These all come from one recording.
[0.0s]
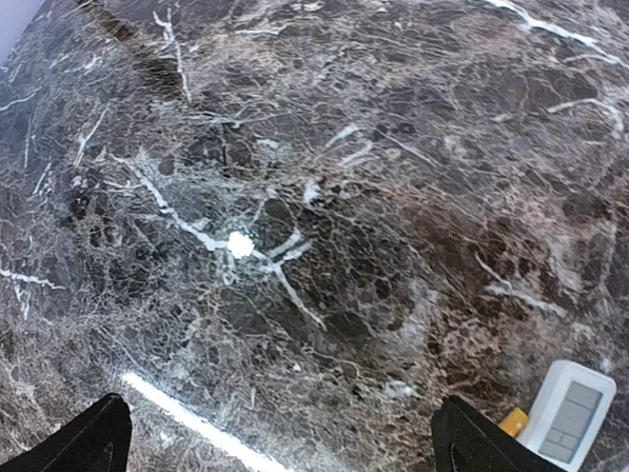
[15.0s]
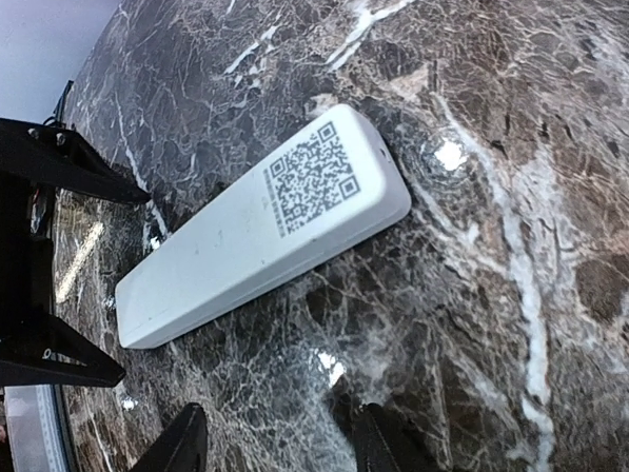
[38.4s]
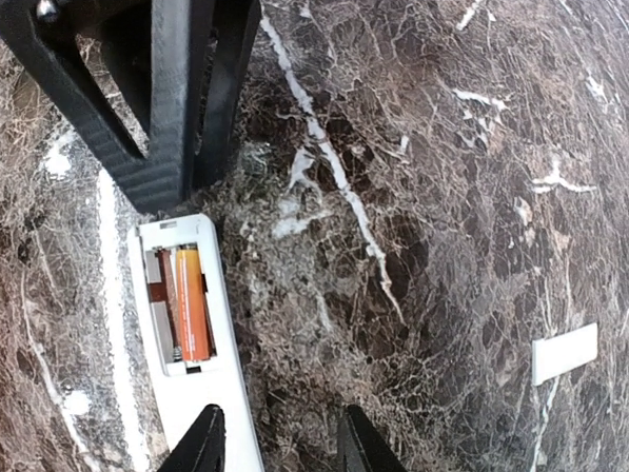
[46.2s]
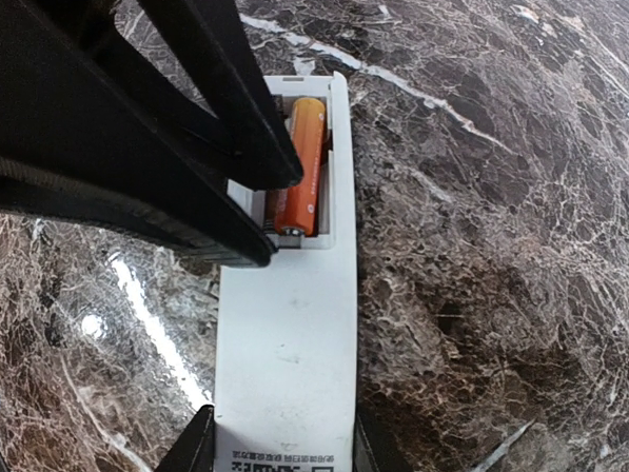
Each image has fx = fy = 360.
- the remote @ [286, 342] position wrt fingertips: right by 0.0 in / up by 1.1 in / forward by 0.2 in
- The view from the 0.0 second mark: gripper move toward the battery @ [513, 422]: right by 4.4 in / down by 2.0 in / forward by 0.9 in
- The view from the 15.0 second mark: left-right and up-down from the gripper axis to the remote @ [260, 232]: left by 0.3 in / up by 1.6 in
